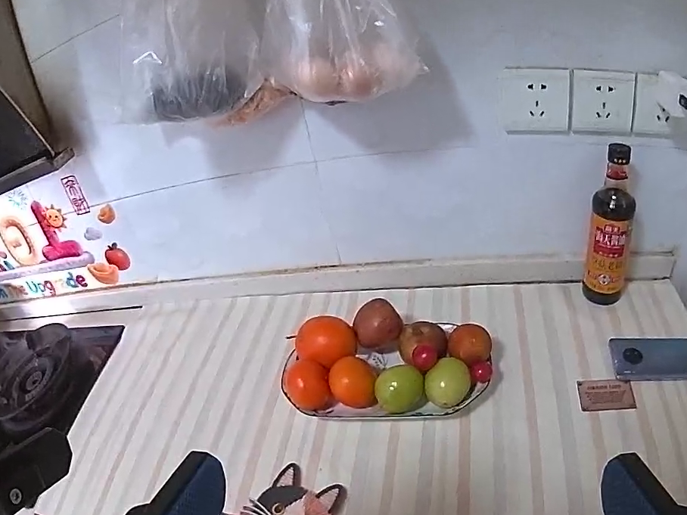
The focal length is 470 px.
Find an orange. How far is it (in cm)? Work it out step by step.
Position in the image: (353, 382)
Edge pixels: (352, 356), (352, 407)
Span in the image = 407 − 356 = 51 px
Real span ≈ 6.2 cm
Depth = focal length × real span ÷ span in the image = 470 × 6.2 ÷ 51 = 57.1 cm
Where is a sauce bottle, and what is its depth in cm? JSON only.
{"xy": [613, 204], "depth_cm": 57.2}
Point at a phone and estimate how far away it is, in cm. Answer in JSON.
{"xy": [635, 358], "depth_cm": 58.5}
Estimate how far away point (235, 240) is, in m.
0.730
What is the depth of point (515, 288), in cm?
73.0
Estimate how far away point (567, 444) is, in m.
0.516
